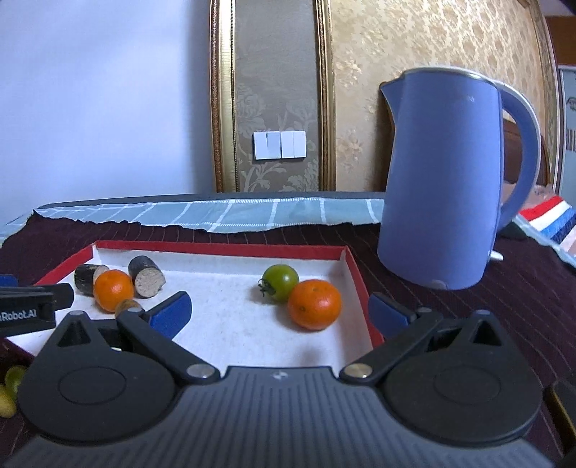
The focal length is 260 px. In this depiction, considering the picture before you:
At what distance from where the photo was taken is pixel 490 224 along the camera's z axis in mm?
228

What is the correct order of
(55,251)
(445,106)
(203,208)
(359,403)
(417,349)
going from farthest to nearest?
1. (203,208)
2. (55,251)
3. (445,106)
4. (417,349)
5. (359,403)

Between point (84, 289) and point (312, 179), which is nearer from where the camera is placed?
point (84, 289)

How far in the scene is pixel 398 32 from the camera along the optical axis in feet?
2.779

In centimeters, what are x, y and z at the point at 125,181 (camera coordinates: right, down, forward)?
(-56.0, -16.9, 86.0)

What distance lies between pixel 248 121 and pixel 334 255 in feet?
2.185

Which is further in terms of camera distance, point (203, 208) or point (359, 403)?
point (203, 208)

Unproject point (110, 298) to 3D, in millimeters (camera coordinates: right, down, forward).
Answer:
(-157, 66, 209)

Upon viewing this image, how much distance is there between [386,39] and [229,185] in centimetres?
88.6

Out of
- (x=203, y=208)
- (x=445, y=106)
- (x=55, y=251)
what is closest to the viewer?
(x=445, y=106)

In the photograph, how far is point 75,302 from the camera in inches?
8.80

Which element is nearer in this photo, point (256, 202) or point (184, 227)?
point (184, 227)

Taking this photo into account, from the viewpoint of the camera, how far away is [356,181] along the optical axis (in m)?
1.018

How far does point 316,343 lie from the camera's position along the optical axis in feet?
0.627

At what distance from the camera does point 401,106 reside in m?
0.249

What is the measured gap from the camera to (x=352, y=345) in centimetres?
18.3

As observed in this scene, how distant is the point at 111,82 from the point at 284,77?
0.625 metres

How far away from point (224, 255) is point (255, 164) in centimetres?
62.0

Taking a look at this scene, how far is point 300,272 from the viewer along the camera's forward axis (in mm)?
282

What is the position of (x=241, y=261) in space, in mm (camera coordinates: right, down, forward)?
(-40, 35, 285)

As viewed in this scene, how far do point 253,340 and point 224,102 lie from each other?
74.7 cm

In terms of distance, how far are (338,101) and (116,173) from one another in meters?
0.856

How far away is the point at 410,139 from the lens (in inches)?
9.60
